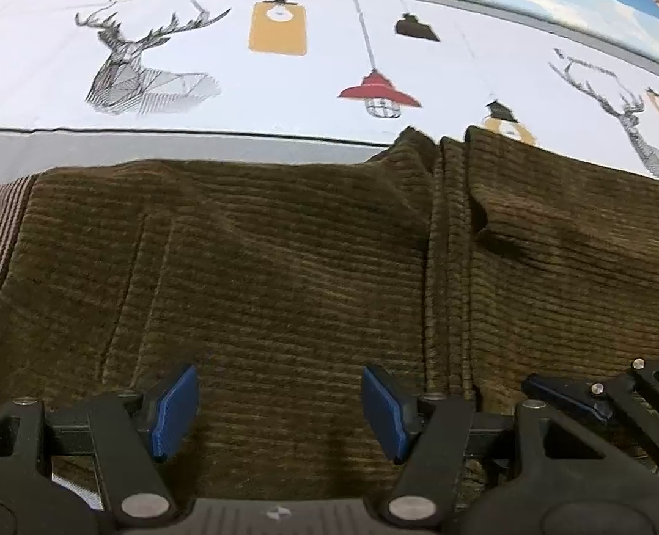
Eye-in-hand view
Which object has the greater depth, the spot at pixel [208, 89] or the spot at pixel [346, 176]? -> The spot at pixel [208, 89]
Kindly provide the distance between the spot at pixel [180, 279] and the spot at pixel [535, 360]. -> 22.1 centimeters
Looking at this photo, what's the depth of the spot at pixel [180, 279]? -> 24.3 centimeters
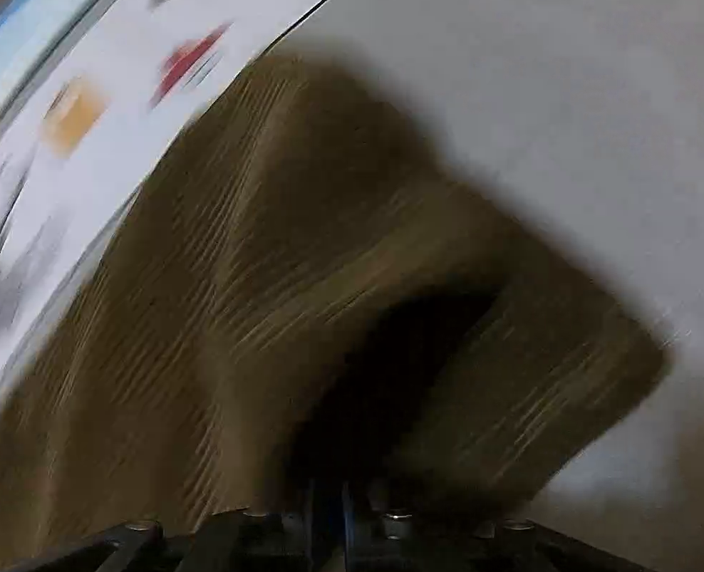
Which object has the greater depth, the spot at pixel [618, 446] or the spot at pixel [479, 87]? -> The spot at pixel [479, 87]
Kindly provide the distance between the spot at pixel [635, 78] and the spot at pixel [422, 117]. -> 11.9 centimeters
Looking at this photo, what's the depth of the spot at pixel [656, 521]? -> 16.2 centimeters
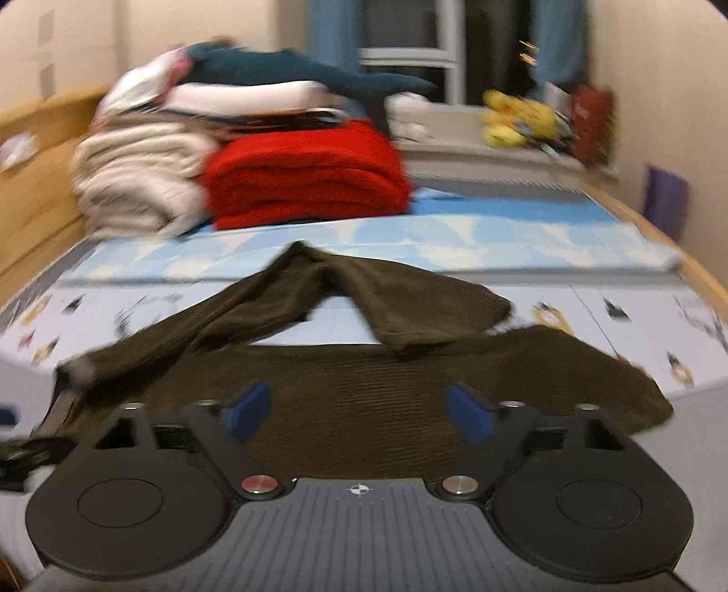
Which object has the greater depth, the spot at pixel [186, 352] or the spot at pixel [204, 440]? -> The spot at pixel [186, 352]
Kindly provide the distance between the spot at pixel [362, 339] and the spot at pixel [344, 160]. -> 49.4 centimeters
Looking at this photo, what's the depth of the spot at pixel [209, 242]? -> 86.9 centimeters
